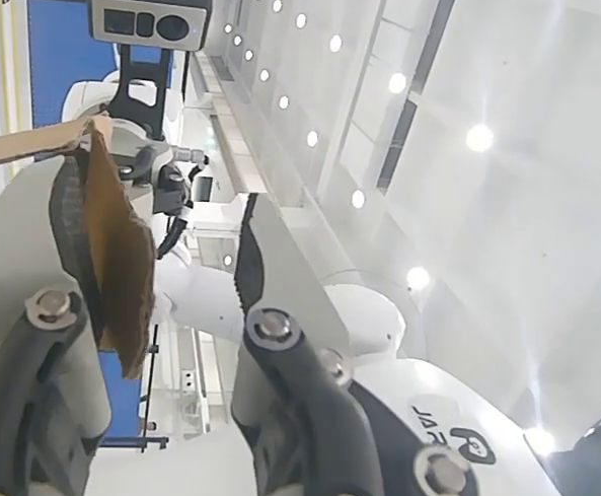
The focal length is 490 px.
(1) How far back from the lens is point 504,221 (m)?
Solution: 5.33
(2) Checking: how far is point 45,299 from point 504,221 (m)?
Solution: 5.62
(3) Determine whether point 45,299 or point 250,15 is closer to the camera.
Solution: point 45,299
